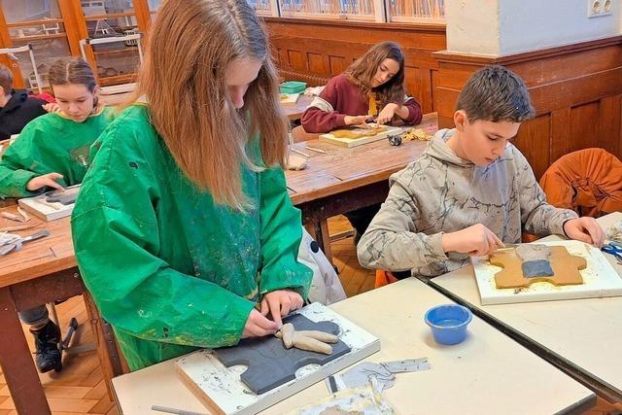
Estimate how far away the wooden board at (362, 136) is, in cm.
263.1
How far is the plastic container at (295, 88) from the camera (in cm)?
433.2
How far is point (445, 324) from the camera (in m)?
1.19
